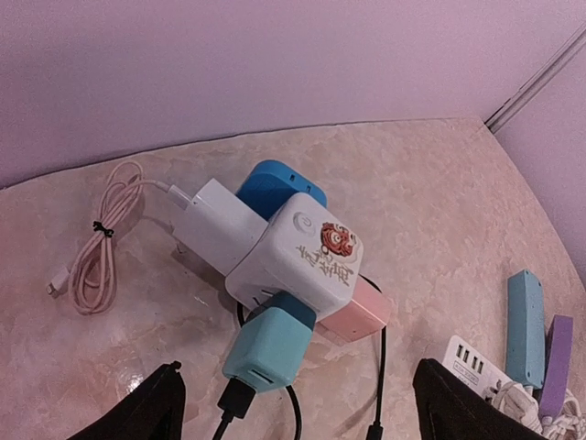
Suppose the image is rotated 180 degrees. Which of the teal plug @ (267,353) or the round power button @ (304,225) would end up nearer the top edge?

the teal plug

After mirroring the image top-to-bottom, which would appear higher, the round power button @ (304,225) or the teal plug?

the teal plug

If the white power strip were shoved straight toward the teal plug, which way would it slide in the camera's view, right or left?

left

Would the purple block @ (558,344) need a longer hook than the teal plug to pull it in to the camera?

yes

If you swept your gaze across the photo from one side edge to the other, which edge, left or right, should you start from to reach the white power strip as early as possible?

right

